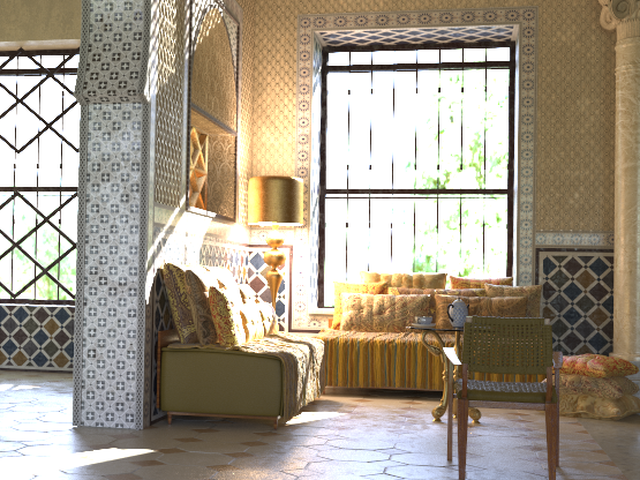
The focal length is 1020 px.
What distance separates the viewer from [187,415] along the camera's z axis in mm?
10611

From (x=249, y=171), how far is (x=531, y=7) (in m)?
4.42

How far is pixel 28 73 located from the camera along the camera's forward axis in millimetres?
15734

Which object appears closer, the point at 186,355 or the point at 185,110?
the point at 186,355

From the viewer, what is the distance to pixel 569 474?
26.3ft

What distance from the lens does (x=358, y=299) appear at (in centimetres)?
1357

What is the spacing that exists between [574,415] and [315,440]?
11.9 feet

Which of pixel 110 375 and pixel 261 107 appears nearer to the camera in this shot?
pixel 110 375

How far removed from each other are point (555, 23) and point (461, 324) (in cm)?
523

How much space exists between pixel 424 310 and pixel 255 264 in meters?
2.57

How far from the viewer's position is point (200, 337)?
10040 mm

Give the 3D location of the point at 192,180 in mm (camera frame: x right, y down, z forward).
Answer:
(-1568, -727, 12419)

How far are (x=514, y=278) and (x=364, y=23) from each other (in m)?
4.11

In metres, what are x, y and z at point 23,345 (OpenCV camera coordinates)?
(-4.42, 1.58, 14.93)

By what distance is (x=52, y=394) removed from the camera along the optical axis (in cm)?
1218

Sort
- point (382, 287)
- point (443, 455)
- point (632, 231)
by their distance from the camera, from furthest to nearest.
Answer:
point (382, 287) > point (632, 231) > point (443, 455)

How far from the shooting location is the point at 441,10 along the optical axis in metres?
14.3

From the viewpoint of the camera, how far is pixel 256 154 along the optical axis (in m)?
14.6

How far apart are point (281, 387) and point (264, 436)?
1.81 feet

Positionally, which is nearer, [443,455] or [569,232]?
[443,455]

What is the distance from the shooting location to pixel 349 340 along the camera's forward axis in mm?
12987

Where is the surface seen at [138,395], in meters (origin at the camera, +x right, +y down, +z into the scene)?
(-1.70, 1.46, 9.50)

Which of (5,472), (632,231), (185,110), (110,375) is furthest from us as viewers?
(632,231)
